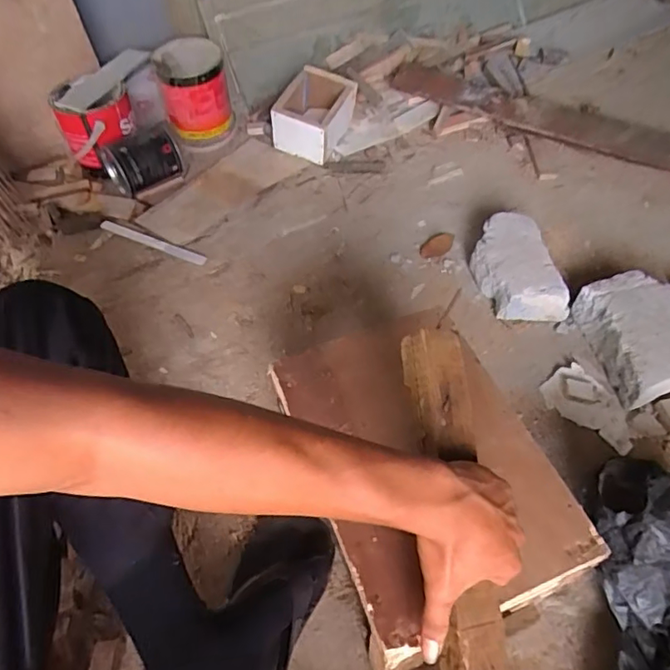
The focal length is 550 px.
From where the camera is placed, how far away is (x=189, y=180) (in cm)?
116.1

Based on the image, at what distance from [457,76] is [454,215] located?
0.588 metres

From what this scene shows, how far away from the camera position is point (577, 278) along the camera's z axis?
100.2 centimetres

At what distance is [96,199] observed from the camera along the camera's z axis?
3.680 feet

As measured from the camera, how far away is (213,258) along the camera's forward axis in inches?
42.08

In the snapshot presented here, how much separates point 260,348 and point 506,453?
0.450 m

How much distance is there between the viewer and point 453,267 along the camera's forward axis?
1013mm

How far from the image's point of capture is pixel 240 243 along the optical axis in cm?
107.7

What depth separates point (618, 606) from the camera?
62.7cm

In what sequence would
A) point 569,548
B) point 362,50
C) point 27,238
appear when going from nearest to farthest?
1. point 569,548
2. point 27,238
3. point 362,50

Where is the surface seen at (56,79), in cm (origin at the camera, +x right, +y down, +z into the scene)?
(-55.6, -51.0, 109.2)

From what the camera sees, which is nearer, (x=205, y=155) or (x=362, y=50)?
(x=205, y=155)

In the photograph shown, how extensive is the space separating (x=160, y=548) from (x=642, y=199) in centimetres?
108.4

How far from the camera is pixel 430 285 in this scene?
99.2 centimetres

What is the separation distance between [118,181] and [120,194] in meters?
0.027

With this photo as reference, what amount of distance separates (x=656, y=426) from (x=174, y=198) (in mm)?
960

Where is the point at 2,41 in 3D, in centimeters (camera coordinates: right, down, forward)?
(-63.7, -56.2, 105.0)

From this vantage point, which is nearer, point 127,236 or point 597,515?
point 597,515

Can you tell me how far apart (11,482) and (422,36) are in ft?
4.793

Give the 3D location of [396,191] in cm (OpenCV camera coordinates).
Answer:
(13.1, -30.7, 117.5)

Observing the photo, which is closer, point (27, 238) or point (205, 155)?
point (27, 238)

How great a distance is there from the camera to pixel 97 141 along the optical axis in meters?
1.086

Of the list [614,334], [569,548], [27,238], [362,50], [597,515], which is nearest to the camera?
[569,548]
